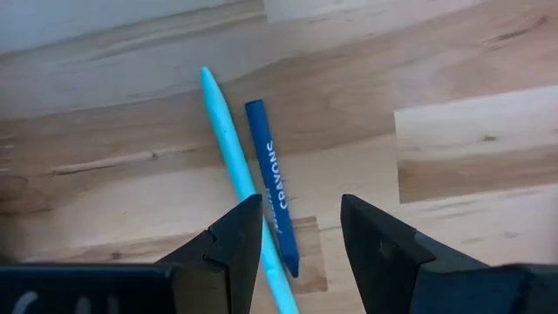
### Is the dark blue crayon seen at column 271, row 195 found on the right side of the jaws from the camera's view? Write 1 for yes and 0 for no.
0

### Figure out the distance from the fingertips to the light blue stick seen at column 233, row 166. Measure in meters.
About 0.042m.

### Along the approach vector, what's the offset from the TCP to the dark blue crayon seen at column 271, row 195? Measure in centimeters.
About 2.2cm.

